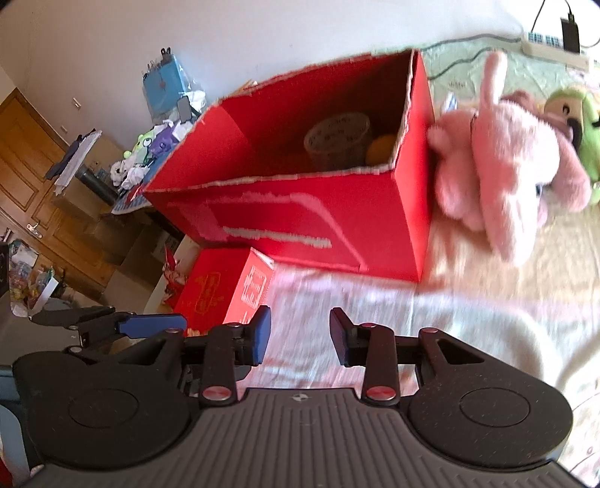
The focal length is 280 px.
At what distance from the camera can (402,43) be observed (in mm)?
534

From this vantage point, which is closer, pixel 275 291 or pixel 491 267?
pixel 491 267

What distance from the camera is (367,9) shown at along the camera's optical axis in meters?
0.485

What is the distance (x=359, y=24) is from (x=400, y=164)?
2.099 ft

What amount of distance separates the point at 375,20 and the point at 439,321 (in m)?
0.682

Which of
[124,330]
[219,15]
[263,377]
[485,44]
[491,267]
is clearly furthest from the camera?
[219,15]

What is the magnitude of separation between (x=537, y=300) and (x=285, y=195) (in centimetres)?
22.4

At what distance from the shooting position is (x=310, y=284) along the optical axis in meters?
0.283

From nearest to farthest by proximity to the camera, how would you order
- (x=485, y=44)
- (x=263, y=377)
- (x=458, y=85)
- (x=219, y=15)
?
1. (x=263, y=377)
2. (x=458, y=85)
3. (x=485, y=44)
4. (x=219, y=15)

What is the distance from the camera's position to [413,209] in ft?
0.585

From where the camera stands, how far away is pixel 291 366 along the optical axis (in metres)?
0.241

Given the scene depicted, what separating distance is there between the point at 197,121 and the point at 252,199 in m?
0.226

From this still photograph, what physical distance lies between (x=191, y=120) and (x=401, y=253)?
884 millimetres

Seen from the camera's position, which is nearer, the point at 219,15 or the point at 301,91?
the point at 301,91

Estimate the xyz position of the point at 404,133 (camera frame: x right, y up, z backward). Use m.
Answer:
(0.060, 0.065, -0.149)

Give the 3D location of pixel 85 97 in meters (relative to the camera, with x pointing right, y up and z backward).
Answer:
(-1.229, 0.826, -1.065)

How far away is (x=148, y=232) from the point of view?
129.0 centimetres

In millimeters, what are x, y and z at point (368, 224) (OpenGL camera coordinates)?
(45, 13, -186)

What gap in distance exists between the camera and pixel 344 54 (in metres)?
0.624

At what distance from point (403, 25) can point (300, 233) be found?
0.626 meters

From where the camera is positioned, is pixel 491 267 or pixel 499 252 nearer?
pixel 499 252

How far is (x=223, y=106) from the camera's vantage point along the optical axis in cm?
38.2

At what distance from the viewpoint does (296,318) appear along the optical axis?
0.881ft
